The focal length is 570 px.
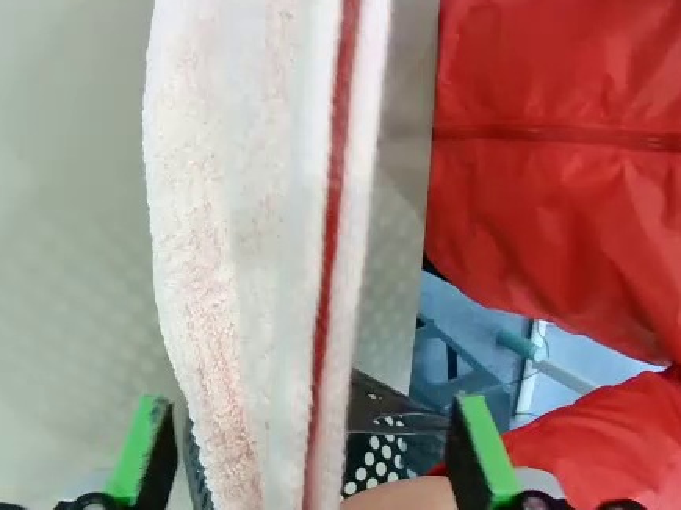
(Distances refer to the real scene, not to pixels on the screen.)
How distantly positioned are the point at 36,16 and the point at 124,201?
0.588ft

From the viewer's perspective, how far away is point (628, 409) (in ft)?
1.239

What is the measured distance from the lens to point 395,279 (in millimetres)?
605

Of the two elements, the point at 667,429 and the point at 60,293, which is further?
the point at 60,293

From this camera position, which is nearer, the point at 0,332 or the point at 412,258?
the point at 0,332

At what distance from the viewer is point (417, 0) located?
54.6cm

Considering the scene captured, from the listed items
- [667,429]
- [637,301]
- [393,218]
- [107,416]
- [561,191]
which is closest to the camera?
[667,429]

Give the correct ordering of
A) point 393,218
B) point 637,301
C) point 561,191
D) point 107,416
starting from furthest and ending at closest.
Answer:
point 393,218
point 107,416
point 561,191
point 637,301

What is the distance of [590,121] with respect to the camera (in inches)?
16.40

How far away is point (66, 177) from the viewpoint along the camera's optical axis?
0.434 m

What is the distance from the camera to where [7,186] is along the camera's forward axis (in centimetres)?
41.1

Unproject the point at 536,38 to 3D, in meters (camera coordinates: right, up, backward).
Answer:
(0.177, 0.193, -0.462)

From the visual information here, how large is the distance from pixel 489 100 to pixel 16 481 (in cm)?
59.1

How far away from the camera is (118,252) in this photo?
468 mm

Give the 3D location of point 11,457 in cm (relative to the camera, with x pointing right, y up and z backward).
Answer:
(-31.4, -19.6, -45.6)

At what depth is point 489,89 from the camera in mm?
514

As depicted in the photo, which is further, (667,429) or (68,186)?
(68,186)

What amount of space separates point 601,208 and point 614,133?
0.060 meters

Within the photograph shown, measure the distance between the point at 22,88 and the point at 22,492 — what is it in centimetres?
38.6

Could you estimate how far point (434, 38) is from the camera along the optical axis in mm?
563

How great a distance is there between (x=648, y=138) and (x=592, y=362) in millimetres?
2106

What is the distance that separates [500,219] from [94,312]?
1.256 ft

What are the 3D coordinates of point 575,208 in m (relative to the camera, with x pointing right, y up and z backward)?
(0.192, 0.038, -0.436)
